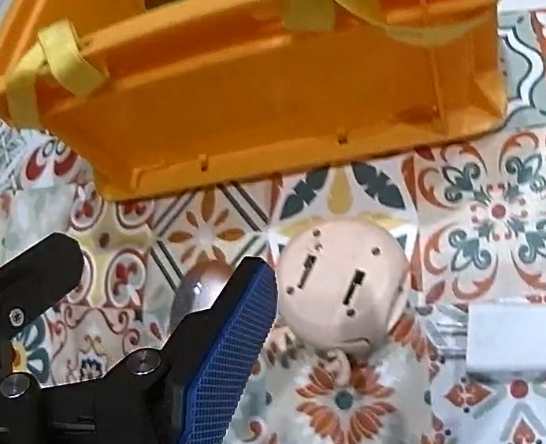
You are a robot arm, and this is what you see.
How far from the camera would you say the small white block seen at (509,337) is? I need it in centimetres. Just the number.

20.6

The point at (228,63) and the orange crate seen at (270,99): which one is nearer to the camera?

point at (228,63)

depth from camera for the point at (545,225)
I need it in centimetres. Just the number.

23.6

Need the camera-distance difference: the point at (504,271) minus the point at (221,363). I need it in centimetres. Just the number.

14.1

Depth reading at the point at (466,327)? I need it in centimetres. Just the number.

23.7

does the point at (52,128) sit further than 45 centimetres away from the lens

no

How far into the scene is the point at (542,267), counting from the camera? I need it in centimetres. Just the number.

23.0

